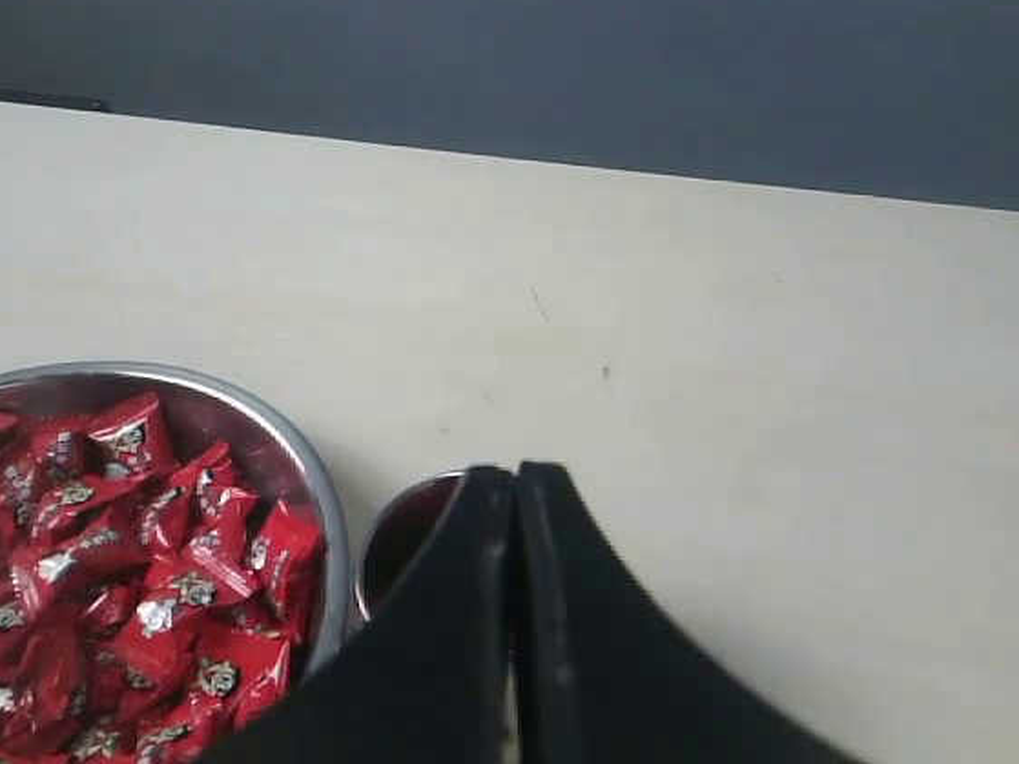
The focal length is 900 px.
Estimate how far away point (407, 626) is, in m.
0.08
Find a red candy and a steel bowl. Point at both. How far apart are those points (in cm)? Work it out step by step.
Red candy: pixel (132, 436), depth ≈ 36.9 cm
Steel bowl: pixel (205, 409), depth ≈ 37.1 cm
Gap across the image ≈ 3.1 cm
Depth gap = 37.1 − 36.9 = 0.2 cm
Distance = √(gap across the image² + depth gap²) = √(3.1² + 0.2²) = 3.1 cm
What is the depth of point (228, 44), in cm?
84.0
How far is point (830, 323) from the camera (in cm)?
46.5
